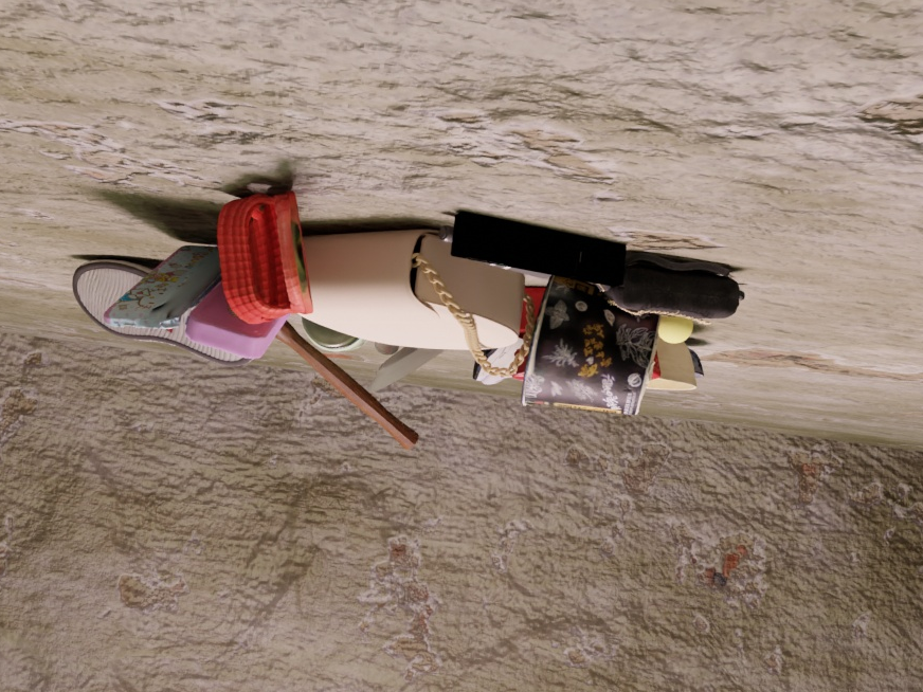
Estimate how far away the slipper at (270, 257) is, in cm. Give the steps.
Edges: (251, 195), (269, 321)
True size across the line of sight ≈ 10.5 cm
Size in the image = √((269 - 251)² + (321 - 195)²) = 127 px
Focal length ≈ 970 px
Distance = focal length × true size / size in the image = 970 × 10.5 / 127 = 80.2 cm
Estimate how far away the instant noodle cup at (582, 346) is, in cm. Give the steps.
Edges: (596, 287), (566, 406)
True size across the line of sight ≈ 11.8 cm
Size in the image = √((596 - 566)² + (406 - 287)²) = 123 px
Distance = focal length × true size / size in the image = 970 × 11.8 / 123 = 93.1 cm
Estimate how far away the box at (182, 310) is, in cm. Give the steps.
Edges: (165, 258), (261, 357)
True size across the line of sight ≈ 13.3 cm
Size in the image = √((261 - 165)² + (357 - 258)²) = 138 px
Distance = focal length × true size / size in the image = 970 × 13.3 / 138 = 93.5 cm
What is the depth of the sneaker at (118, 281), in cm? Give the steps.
Edges: (88, 315), (249, 360)
True size across the line of sight ≈ 21.3 cm
Size in the image = √((249 - 88)² + (360 - 315)²) = 167 px
Distance = focal length × true size / size in the image = 970 × 21.3 / 167 = 123.7 cm
